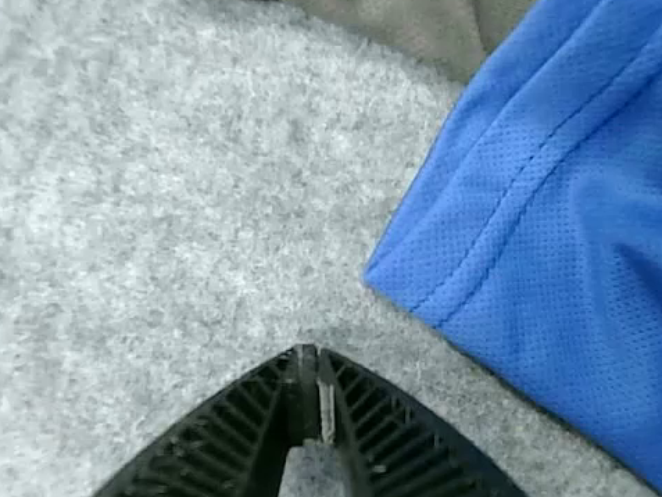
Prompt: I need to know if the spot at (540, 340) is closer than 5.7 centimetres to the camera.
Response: No.

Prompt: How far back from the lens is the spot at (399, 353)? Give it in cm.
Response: 13.5 centimetres, roughly.

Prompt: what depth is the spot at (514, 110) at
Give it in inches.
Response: Maybe 5.1 inches.

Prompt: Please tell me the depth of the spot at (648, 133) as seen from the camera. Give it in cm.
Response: The camera is 12.8 centimetres from the spot at (648, 133).

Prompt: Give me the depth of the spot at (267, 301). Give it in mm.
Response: I'd say 137 millimetres.

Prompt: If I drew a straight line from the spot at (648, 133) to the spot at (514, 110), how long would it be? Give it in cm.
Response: I'd say 2.7 centimetres.

